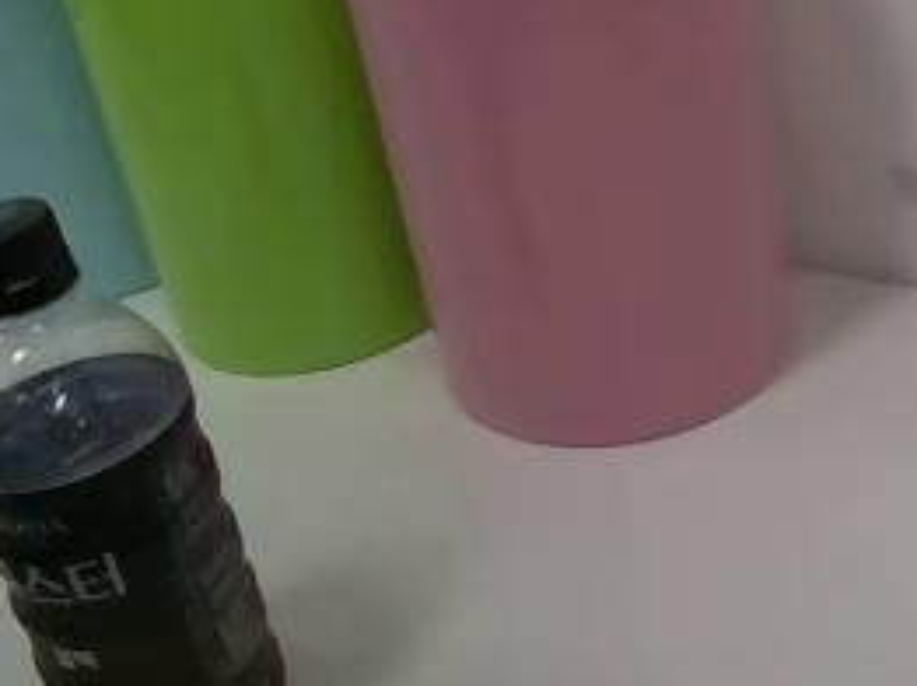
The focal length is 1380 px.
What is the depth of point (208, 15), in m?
0.556
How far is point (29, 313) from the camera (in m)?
0.364
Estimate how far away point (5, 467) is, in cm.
36.4
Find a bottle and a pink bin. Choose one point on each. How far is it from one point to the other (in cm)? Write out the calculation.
Bottle: at (99, 495), depth ≈ 36.8 cm
Pink bin: at (565, 68), depth ≈ 46.9 cm
Difference across the image ≈ 18.0 cm
Depth difference = 46.9 - 36.8 = 10.1 cm
Total distance = sqrt(difference across the image^2 + depth difference^2) = sqrt(18.0^2 + 10.1^2) = 20.6 cm
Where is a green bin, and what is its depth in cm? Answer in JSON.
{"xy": [215, 36], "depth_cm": 56.0}
